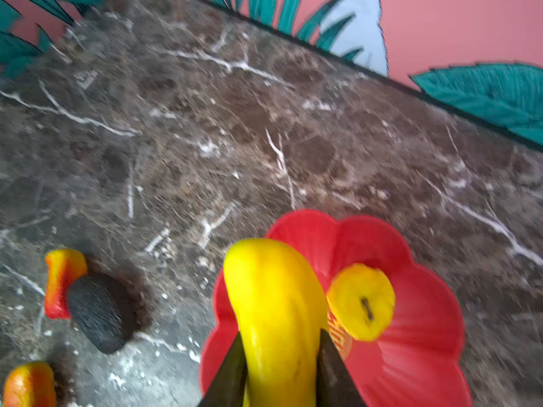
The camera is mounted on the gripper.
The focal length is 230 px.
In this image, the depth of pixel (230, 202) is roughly 31.9 cm.
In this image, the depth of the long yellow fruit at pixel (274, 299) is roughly 7.6 cm.
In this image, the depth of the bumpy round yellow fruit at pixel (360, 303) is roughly 20.8 cm.
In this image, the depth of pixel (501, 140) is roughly 32.6 cm.
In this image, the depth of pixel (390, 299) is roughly 21.0 cm.
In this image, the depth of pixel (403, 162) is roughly 32.5 cm.
